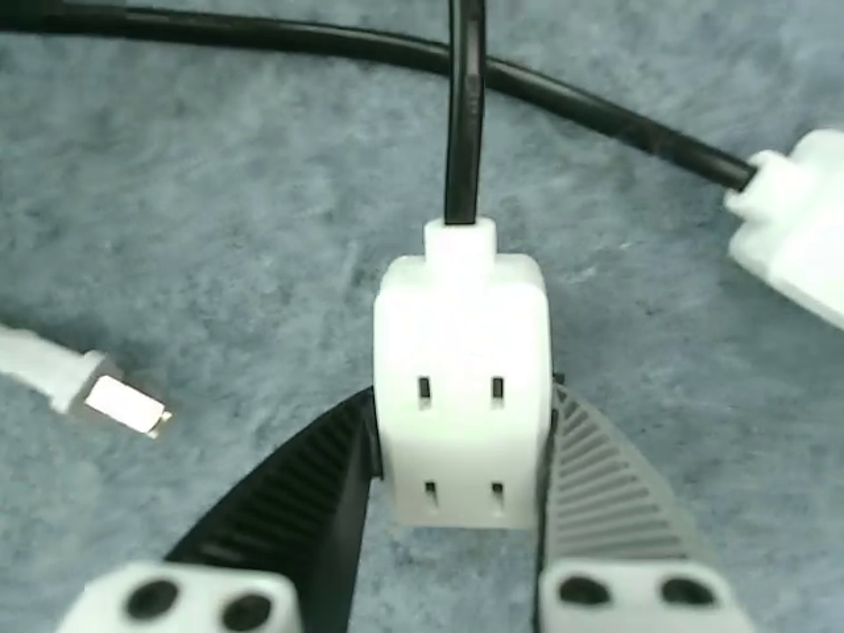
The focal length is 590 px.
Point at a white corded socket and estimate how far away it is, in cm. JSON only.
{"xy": [462, 309], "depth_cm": 10.1}
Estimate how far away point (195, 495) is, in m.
0.157
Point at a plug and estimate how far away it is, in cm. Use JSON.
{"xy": [789, 238], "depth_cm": 10.0}
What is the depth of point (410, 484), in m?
0.113
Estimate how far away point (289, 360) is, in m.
0.137
